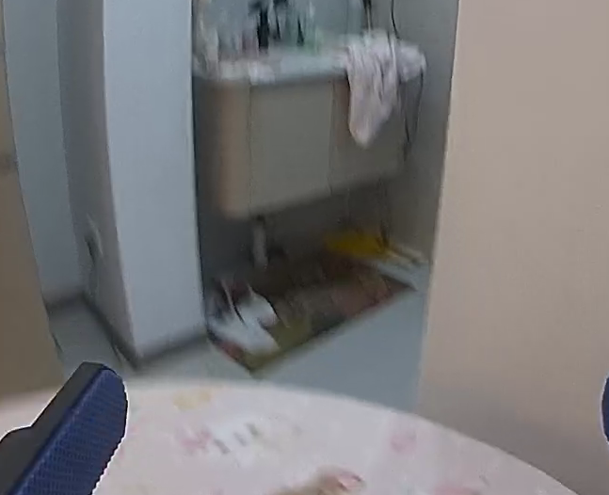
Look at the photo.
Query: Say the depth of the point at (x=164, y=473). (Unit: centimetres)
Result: about 43.0 cm
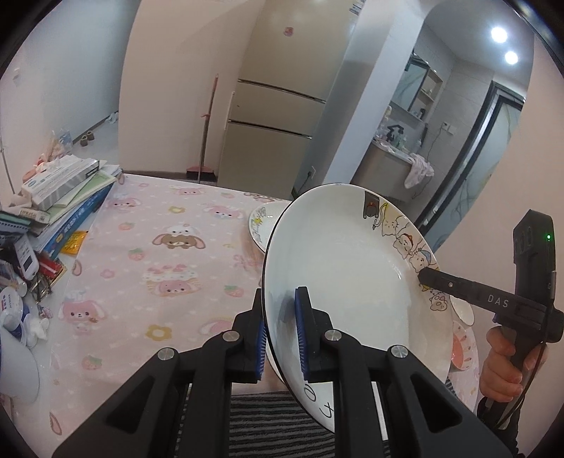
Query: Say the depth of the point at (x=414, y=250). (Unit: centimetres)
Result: about 19.8 cm
